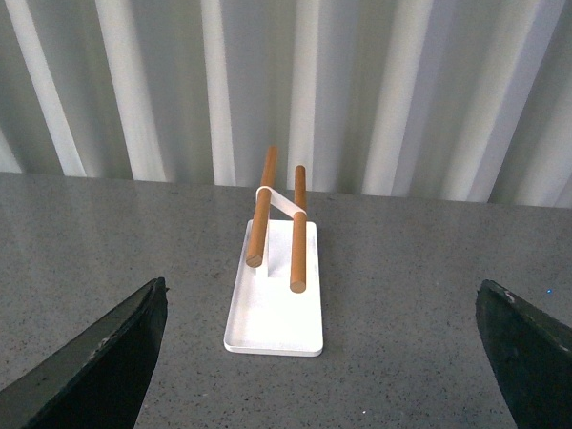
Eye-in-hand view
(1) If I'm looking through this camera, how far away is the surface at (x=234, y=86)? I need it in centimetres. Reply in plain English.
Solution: The range from the camera to the surface at (x=234, y=86) is 61.3 centimetres.
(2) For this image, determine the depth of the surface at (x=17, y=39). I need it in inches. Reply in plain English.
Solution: Relative to the camera, the surface at (x=17, y=39) sits at a depth of 23.9 inches.
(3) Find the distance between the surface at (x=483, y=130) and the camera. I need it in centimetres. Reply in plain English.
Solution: The distance between the lens and the surface at (x=483, y=130) is 64.5 centimetres.
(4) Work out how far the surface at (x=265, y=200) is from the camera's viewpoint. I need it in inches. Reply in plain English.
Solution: From the lens, the surface at (x=265, y=200) is about 16.3 inches away.
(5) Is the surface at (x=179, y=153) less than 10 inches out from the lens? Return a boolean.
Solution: false
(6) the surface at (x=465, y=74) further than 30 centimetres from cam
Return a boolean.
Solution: true
